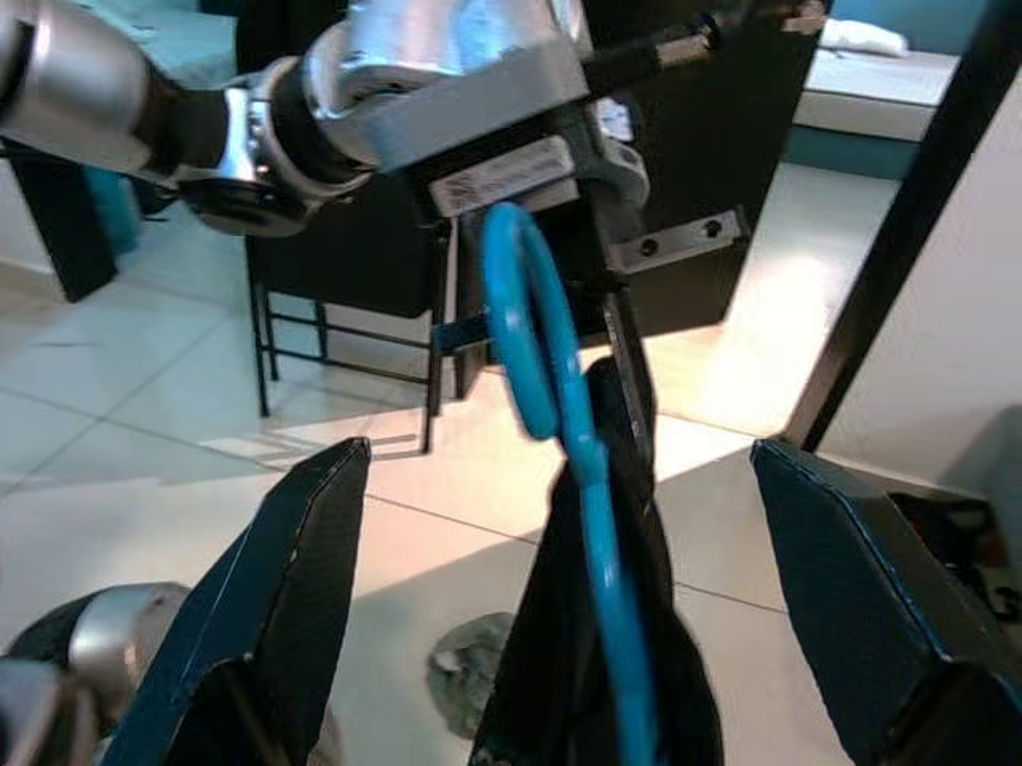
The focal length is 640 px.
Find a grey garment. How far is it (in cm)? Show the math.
Location: (467, 655)
Edge pixels: (445, 721), (477, 618)
Apparent size = √((477 − 445)² + (721 − 618)²) = 108 px
True size ≈ 15.7 cm
Distance from the camera = focal length × true size ÷ apparent size = 640 × 15.7 ÷ 108 = 93.0 cm
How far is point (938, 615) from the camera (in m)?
0.07
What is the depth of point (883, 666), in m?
0.07
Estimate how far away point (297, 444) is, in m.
1.33
